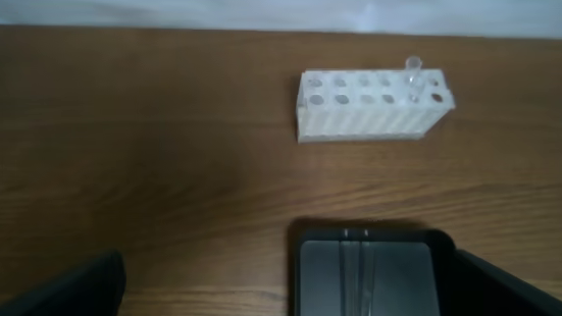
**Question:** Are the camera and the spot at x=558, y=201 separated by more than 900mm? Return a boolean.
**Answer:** false

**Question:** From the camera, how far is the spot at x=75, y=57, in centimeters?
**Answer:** 49cm

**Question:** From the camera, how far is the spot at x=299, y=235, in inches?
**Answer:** 16in

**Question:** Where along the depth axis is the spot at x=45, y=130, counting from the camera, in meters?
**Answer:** 0.44m

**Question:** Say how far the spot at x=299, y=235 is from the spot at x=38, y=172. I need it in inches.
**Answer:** 13in

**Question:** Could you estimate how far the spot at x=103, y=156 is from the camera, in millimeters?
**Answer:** 434mm

